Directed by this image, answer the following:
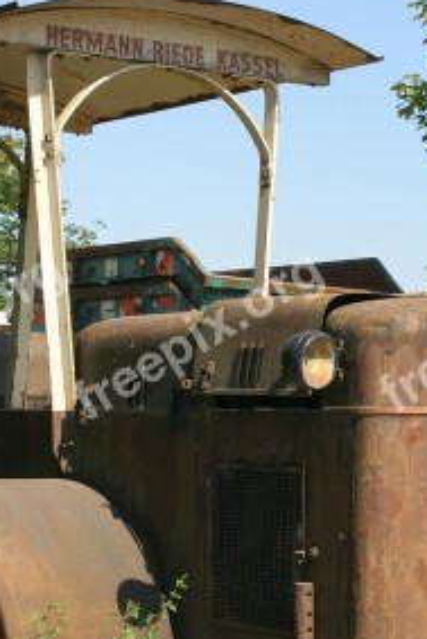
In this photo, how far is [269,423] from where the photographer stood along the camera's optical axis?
512 centimetres

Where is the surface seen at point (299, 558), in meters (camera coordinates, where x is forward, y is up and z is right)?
(4.91, -0.71, 0.26)

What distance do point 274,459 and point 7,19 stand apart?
2.01 m

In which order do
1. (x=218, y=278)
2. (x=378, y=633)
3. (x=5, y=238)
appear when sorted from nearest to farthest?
1. (x=378, y=633)
2. (x=218, y=278)
3. (x=5, y=238)

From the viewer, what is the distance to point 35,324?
7.86 meters

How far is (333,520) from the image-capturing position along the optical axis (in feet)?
15.9

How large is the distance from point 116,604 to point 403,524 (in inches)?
39.3

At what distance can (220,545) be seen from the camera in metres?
5.27

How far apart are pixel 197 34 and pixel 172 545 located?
2211mm

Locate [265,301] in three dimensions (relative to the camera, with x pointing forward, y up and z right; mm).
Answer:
(5274, 57, 165)

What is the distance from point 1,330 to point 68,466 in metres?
2.76

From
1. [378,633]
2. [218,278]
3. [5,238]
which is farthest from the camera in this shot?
[5,238]

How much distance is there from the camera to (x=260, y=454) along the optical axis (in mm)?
5135

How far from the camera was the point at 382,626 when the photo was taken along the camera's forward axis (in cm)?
477

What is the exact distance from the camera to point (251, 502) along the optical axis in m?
5.17

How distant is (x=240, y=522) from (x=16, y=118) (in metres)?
3.04

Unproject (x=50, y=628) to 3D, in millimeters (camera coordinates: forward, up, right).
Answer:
(5033, -946, -498)

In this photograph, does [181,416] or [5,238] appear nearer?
[181,416]

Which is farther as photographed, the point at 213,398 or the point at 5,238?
the point at 5,238

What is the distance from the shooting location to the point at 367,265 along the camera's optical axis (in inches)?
320

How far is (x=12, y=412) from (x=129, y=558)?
42.8 inches

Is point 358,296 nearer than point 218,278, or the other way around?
point 358,296

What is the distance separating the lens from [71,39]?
6.22 meters
